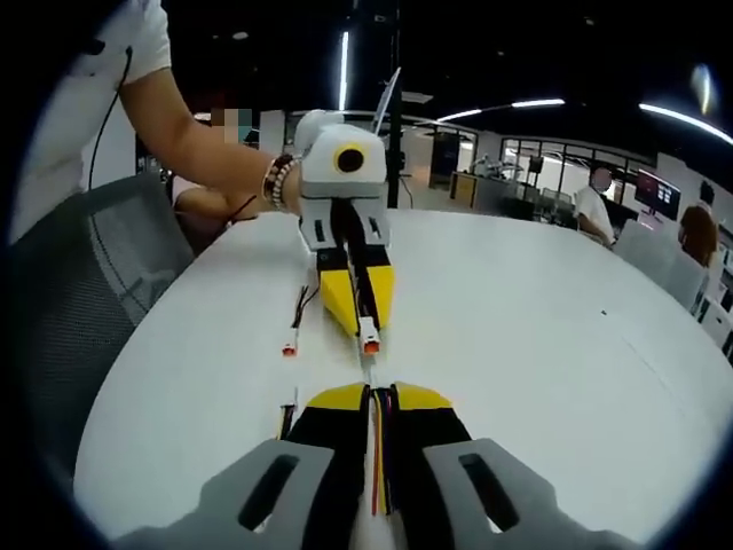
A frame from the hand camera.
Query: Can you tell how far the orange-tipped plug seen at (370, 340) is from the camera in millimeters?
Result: 155 millimetres
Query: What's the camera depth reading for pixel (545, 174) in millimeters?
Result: 4523 millimetres
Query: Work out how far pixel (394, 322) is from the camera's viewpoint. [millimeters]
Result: 216 millimetres
